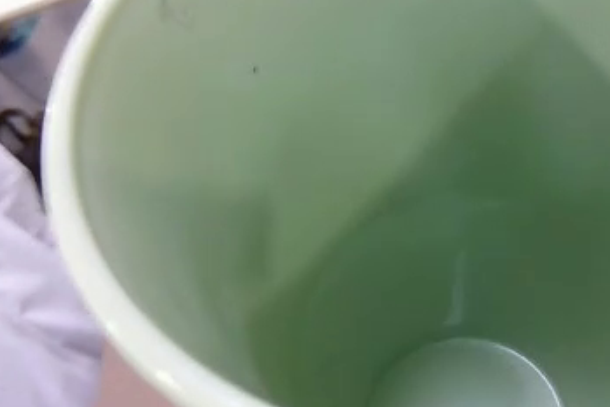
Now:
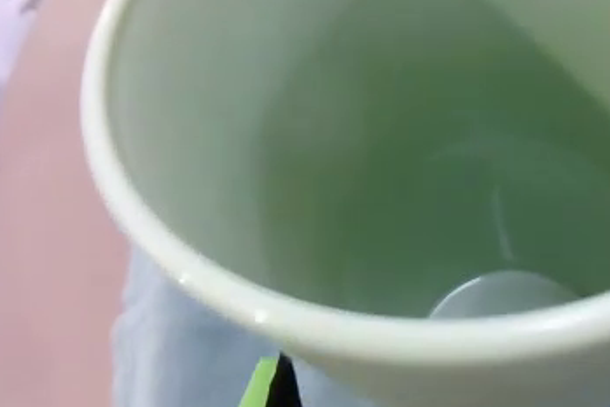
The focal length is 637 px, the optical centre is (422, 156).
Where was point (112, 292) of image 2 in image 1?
out of view
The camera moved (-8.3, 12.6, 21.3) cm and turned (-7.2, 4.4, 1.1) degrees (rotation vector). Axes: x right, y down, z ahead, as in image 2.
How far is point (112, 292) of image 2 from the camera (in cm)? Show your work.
In image 1: out of view, so can't triangulate
Depth by eye ~ 23.4 cm
